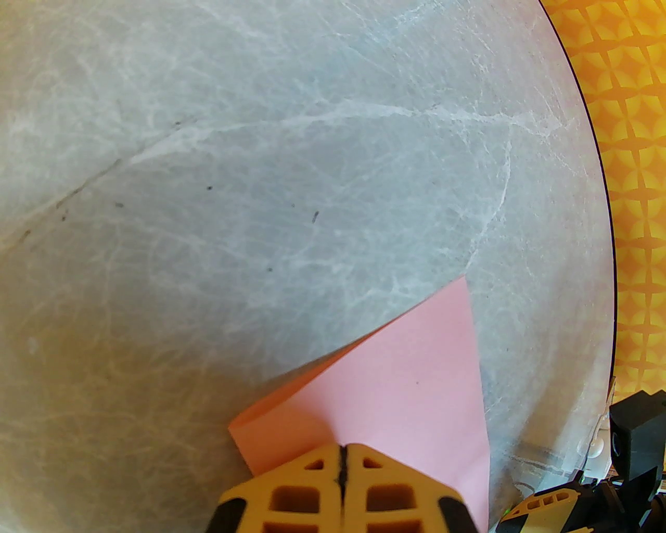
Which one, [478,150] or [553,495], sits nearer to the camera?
[478,150]

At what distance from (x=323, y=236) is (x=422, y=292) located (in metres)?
0.041

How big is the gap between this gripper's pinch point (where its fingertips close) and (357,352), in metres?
0.029

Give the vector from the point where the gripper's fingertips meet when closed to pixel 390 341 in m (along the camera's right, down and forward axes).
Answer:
(0.023, -0.027, 0.012)

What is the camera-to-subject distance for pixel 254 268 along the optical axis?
7.9cm

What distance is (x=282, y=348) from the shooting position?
0.273 feet

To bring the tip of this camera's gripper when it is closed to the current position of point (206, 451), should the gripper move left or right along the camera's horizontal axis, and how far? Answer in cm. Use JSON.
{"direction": "left", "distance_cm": 2.5}

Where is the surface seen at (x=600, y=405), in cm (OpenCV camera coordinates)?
(40.0, 18.8, 37.0)

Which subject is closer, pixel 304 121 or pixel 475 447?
pixel 304 121

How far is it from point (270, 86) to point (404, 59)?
5.9cm

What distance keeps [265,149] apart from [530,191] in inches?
5.94

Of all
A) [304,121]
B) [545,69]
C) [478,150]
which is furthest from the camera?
[545,69]

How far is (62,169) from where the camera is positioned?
5.2cm

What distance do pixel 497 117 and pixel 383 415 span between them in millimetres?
144

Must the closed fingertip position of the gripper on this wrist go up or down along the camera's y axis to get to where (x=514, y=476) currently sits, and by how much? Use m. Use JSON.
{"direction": "down", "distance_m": 0.085}

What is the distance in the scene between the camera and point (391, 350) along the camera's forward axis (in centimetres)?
10.4

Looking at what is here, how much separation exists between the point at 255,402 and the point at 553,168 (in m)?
0.227

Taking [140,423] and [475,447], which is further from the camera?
[475,447]

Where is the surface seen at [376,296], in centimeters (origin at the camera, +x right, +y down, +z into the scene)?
(1.3, 0.5, 10.0)

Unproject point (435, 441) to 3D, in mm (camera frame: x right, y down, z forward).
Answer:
(40, 62, 120)

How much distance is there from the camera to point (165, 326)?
6.7 centimetres

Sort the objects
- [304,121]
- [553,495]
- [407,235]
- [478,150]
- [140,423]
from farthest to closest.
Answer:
1. [553,495]
2. [478,150]
3. [407,235]
4. [304,121]
5. [140,423]

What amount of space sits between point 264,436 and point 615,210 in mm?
547

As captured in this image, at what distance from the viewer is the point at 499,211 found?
0.462 ft

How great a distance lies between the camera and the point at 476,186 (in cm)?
12.9

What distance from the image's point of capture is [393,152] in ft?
0.336

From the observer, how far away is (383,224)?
101 millimetres
